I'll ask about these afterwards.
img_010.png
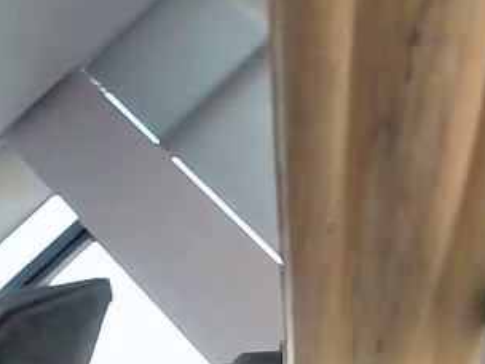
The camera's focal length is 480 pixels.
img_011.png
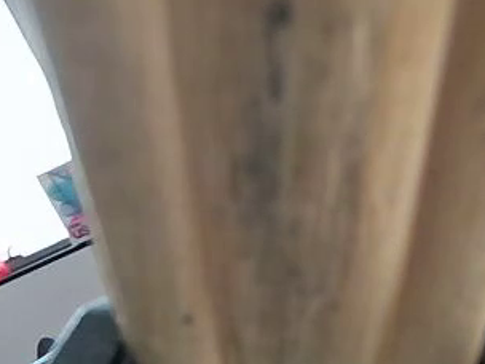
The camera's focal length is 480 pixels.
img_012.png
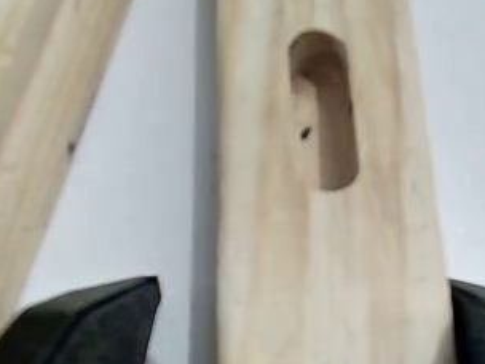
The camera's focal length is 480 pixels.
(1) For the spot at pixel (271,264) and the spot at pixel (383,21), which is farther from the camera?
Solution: spot at pixel (383,21)
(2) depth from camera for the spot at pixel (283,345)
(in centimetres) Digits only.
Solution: 7.9
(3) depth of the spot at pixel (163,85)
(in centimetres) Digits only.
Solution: 13.3
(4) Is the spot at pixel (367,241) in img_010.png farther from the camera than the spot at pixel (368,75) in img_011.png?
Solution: Yes.
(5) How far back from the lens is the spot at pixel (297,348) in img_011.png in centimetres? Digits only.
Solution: 5.7
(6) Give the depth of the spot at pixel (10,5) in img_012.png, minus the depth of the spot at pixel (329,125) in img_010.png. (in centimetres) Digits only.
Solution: 4.7
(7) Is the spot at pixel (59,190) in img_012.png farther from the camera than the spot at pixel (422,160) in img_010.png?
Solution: Yes.
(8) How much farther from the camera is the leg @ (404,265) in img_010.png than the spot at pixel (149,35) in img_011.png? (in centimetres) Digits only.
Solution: 2.0
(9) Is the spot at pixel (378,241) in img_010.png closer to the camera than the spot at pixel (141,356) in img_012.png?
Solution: Yes.
